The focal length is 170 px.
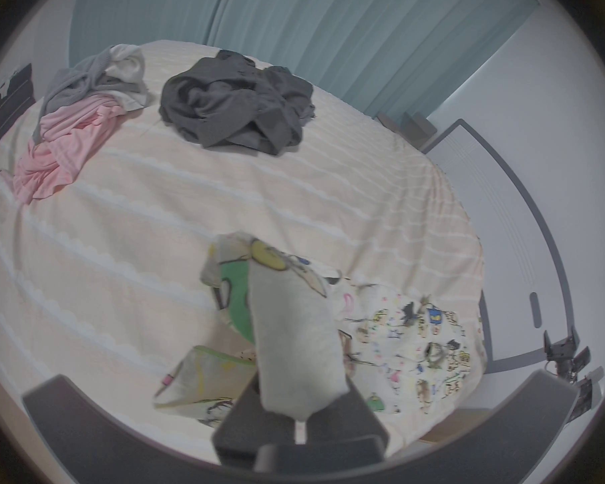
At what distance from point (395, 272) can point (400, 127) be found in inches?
62.14

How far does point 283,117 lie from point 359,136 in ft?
1.62

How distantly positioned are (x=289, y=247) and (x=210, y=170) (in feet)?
0.55

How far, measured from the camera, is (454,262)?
0.46 m

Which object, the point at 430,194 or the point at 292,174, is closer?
the point at 292,174

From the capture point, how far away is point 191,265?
169 mm

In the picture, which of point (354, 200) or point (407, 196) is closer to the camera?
point (354, 200)

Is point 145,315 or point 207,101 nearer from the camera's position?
point 145,315

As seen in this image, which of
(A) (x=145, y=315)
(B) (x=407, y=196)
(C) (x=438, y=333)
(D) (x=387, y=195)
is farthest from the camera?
(B) (x=407, y=196)

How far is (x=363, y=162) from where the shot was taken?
49.6 centimetres

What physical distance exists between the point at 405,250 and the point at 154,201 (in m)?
0.48

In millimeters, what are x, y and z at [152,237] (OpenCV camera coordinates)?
(-170, -4, 157)

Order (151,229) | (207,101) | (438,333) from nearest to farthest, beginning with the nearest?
(151,229)
(207,101)
(438,333)

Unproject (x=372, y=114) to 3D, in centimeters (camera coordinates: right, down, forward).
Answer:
(59.2, -106.6, 118.5)

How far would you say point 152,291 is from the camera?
0.14m

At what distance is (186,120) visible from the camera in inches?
7.75

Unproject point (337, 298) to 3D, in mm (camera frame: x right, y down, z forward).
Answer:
(45, 74, 217)

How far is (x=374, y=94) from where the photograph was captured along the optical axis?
3.279ft

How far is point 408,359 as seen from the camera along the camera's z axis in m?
0.22

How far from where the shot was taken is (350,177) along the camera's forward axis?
0.41 m

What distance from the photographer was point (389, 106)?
3.676 feet

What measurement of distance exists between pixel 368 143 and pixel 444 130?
956 millimetres

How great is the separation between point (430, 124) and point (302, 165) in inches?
56.98
